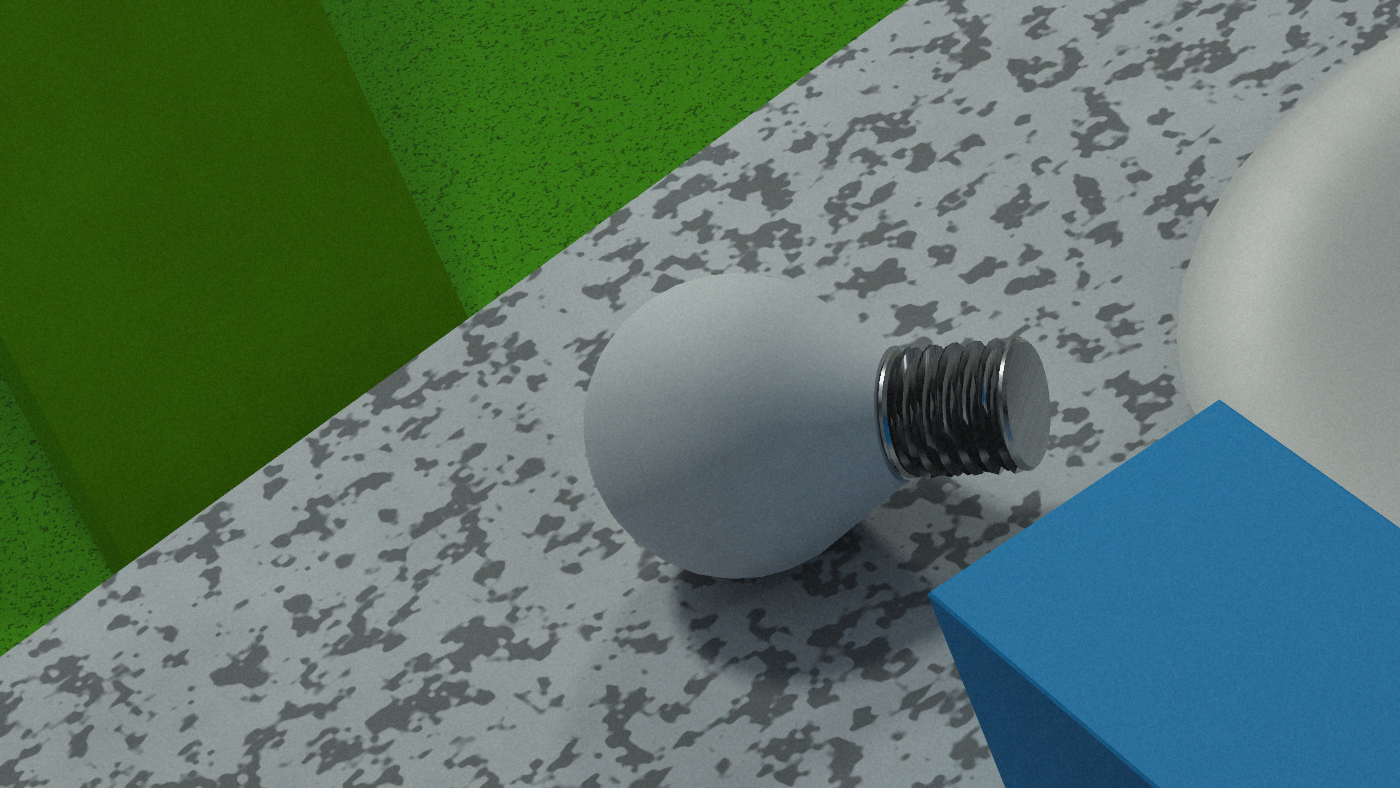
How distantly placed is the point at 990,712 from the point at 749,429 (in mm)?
93

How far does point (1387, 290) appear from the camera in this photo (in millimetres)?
824

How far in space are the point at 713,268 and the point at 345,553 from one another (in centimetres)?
10.3

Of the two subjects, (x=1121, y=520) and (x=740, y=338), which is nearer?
(x=1121, y=520)

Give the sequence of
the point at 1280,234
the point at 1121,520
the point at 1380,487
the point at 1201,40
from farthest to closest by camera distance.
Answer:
the point at 1201,40 > the point at 1280,234 > the point at 1380,487 > the point at 1121,520

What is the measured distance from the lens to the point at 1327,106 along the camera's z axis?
0.860m

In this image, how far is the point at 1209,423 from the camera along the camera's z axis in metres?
0.726

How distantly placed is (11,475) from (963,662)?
5.123ft

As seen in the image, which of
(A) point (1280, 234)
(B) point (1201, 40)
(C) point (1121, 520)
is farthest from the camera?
(B) point (1201, 40)

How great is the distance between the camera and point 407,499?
2.921ft

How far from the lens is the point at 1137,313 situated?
85.7cm

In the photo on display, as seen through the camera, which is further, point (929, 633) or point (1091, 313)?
point (1091, 313)

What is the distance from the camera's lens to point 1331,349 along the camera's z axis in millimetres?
810

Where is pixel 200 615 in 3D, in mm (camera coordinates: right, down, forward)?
(-103, 46, 883)

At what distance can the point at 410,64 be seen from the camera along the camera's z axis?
2415 mm

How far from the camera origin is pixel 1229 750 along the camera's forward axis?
2.176ft

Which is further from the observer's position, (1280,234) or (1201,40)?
(1201,40)

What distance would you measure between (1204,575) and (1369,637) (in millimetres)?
35

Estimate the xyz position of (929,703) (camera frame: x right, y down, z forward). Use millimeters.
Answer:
(42, 57, 788)

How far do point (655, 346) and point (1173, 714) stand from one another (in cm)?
16.5

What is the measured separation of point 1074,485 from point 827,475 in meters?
0.054

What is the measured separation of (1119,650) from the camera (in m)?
0.689

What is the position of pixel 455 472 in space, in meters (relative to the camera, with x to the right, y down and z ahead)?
(-0.051, 0.016, 0.892)
